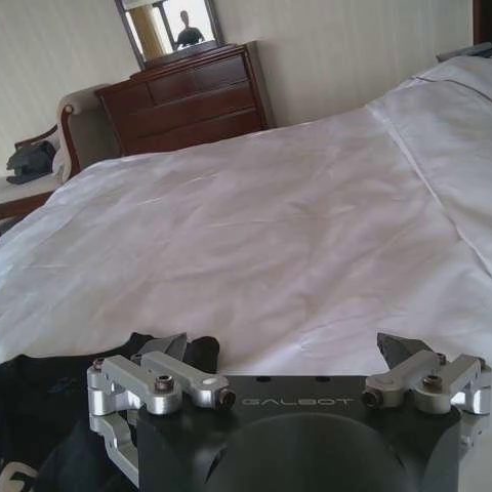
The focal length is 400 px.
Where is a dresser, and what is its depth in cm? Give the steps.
Location: (205, 97)
Opposite edges: (110, 120), (263, 83)
Span in the image = √((263 − 110)² + (120 − 83)²) = 157 px
Physical span ≈ 116.4 cm
Distance from the camera = focal length × physical span / span in the image = 400 × 116.4 / 157 = 296.6 cm
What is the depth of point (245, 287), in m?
0.581
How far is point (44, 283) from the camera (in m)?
0.766
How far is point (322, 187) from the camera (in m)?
0.817
